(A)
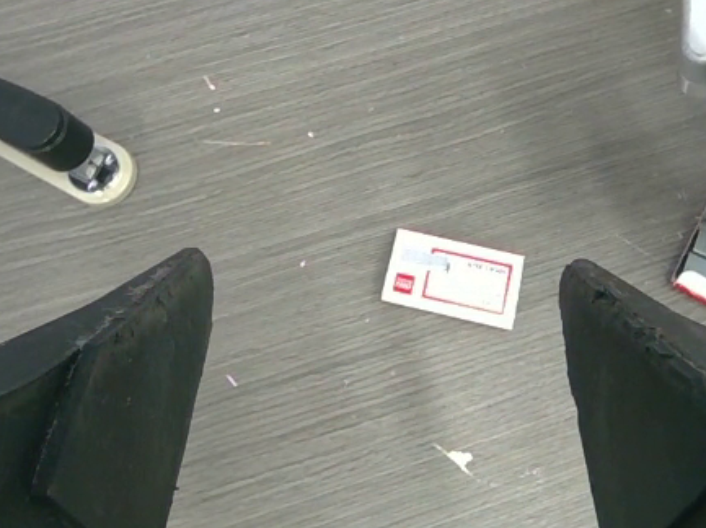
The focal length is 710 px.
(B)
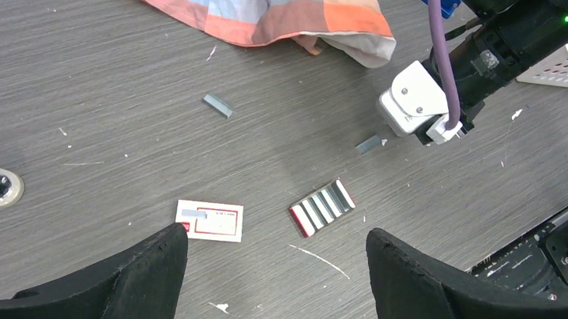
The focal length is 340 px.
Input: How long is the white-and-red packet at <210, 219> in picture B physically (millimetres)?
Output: 68
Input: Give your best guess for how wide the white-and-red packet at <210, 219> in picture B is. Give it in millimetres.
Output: 38
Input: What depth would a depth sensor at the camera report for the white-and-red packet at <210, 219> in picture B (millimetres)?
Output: 355
